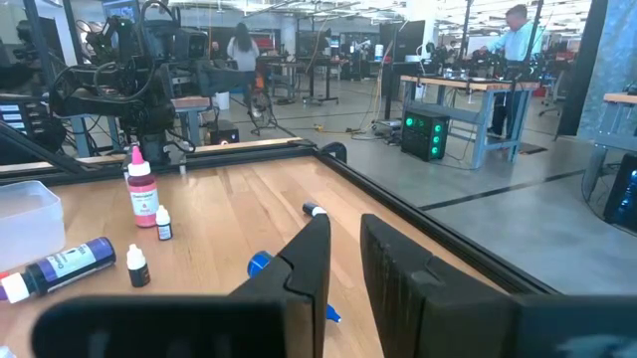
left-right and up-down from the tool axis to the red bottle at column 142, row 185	26 centimetres to the left / 11 centimetres down.
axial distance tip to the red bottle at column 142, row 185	33 centimetres.
